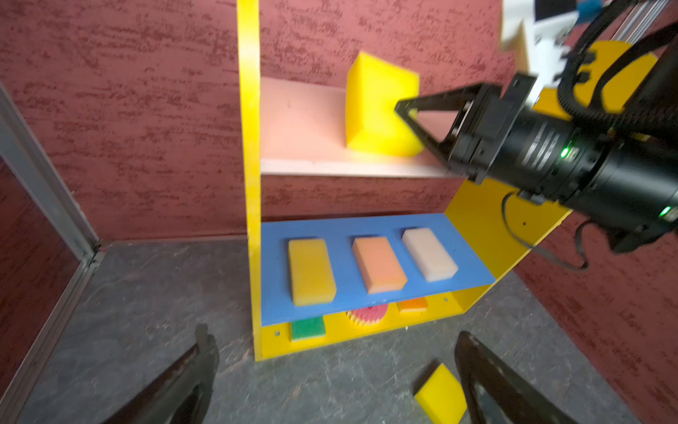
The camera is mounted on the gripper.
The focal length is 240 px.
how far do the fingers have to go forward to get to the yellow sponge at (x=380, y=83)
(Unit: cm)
19.7 cm
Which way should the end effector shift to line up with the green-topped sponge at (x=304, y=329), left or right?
left
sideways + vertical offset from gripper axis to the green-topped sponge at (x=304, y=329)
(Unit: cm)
5.9 cm to the left, 32.4 cm down
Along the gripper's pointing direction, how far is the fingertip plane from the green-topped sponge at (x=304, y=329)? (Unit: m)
0.267 m
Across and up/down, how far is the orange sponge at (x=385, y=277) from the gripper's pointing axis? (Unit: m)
0.091 m to the right, 0.204 m down
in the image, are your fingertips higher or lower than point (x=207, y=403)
higher
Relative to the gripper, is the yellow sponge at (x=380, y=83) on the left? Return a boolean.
false
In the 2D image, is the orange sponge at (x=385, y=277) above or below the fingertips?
above
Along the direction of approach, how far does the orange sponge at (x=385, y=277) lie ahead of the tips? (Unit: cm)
26.9 cm
